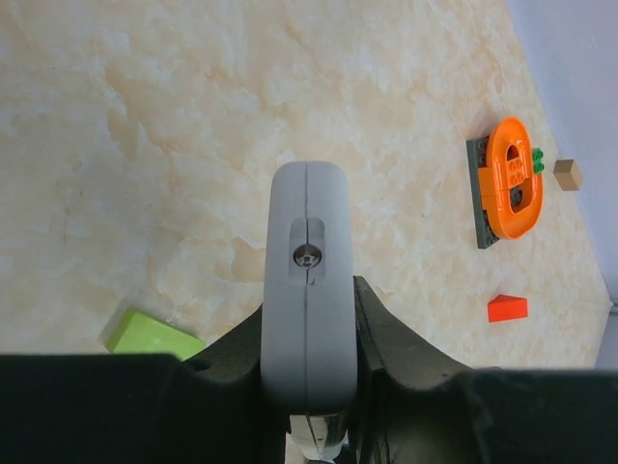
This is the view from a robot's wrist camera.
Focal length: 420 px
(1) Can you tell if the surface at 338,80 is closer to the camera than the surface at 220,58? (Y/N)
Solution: N
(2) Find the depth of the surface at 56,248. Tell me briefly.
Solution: Roughly 21.8 centimetres from the viewpoint.
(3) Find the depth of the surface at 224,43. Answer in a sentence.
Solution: It's roughly 27.1 centimetres from the lens.
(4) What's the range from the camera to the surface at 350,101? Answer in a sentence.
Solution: It's 34.4 centimetres away.
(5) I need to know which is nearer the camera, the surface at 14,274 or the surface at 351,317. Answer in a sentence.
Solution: The surface at 351,317 is nearer.
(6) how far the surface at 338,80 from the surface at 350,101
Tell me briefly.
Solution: Approximately 1.9 centimetres.
